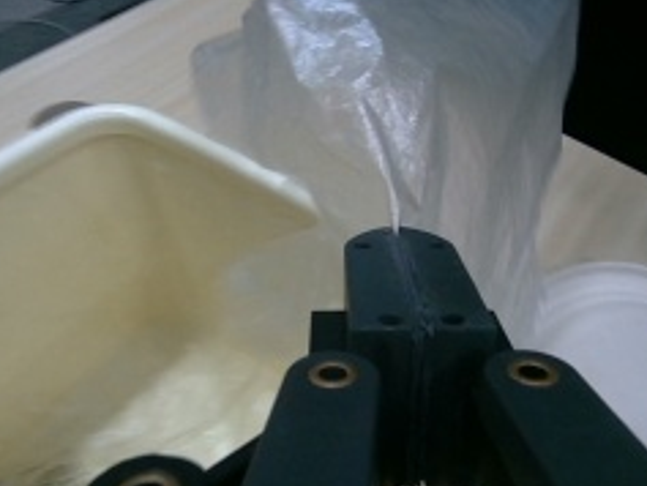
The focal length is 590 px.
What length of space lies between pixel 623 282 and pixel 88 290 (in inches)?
11.03

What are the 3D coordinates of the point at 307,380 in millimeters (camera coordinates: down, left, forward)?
(17, 2, 72)

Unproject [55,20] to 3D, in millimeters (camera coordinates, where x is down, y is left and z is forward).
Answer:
(-618, 741, 1669)

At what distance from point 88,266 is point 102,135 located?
0.065 metres

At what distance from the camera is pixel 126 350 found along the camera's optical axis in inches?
12.66

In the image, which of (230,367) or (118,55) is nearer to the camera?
(230,367)

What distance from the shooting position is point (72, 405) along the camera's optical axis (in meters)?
0.302

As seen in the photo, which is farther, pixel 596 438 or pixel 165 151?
pixel 165 151

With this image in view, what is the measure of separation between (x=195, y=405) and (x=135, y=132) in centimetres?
14.8

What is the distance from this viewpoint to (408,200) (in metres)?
0.165

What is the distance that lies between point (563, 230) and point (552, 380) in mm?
372

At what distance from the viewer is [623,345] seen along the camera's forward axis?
0.313m

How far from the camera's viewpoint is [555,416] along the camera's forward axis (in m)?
0.064

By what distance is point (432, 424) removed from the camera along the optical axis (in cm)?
8.3

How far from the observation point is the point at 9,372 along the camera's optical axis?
0.256 metres

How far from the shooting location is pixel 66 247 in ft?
0.814

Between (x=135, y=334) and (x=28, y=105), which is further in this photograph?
(x=28, y=105)

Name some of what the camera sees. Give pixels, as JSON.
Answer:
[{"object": "pinched film", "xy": [427, 91]}]
